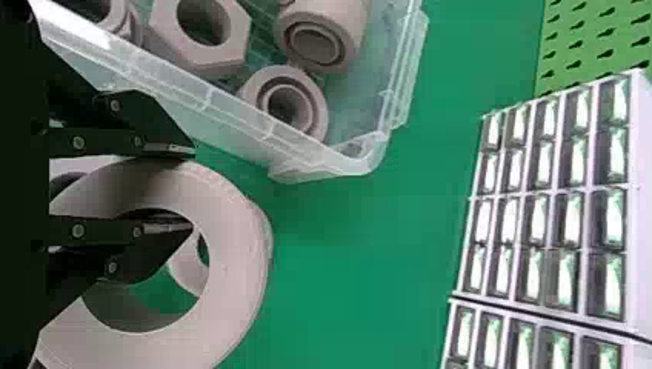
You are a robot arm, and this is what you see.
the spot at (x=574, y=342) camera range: 0.370 m
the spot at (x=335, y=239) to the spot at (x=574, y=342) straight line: 0.294 m
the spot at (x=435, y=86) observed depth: 0.559 m
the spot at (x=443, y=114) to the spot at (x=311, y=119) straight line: 0.296 m
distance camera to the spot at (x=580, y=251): 0.399 m
